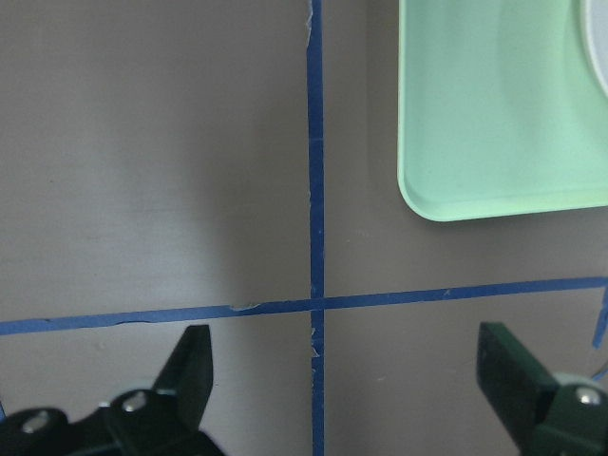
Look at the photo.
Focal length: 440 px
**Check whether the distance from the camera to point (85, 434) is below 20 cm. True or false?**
True.

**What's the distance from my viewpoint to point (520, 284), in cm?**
34.2 cm.

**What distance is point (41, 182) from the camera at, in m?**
0.274 m.

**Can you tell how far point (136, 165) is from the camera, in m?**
0.278 m.

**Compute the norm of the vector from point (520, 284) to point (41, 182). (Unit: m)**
0.342 m.

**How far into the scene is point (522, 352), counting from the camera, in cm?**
12.1 cm.

